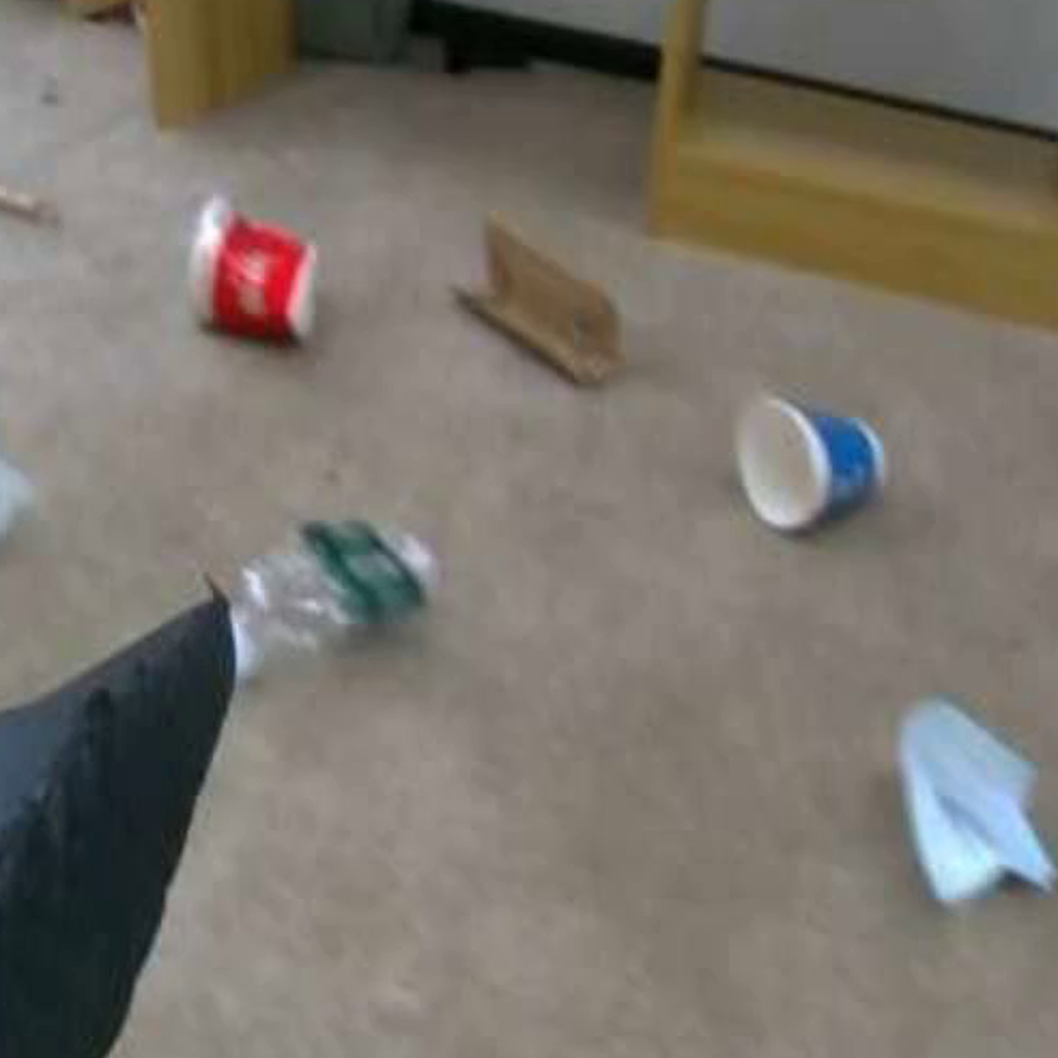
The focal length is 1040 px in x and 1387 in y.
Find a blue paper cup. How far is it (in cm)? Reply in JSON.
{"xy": [813, 465], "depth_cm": 85.7}
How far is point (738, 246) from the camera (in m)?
1.292
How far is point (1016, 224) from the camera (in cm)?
122.4
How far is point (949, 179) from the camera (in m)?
1.318
